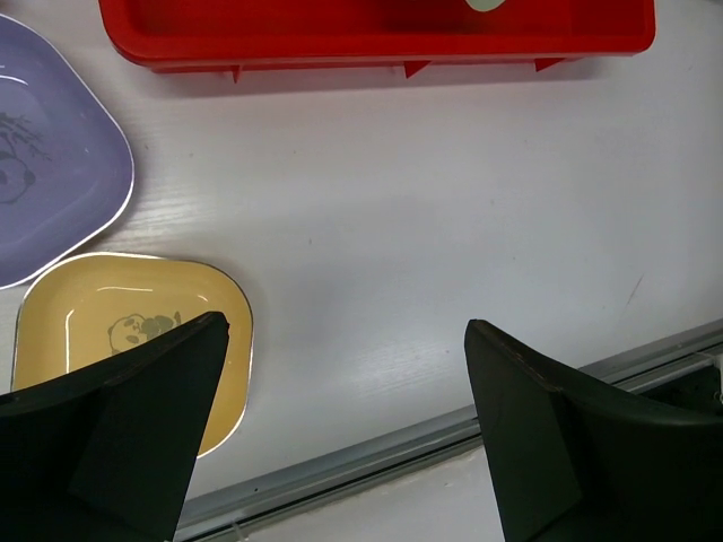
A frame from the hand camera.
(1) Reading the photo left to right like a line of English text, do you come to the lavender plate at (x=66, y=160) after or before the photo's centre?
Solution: before
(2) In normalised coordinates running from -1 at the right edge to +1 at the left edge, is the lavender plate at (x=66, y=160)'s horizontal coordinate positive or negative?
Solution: positive
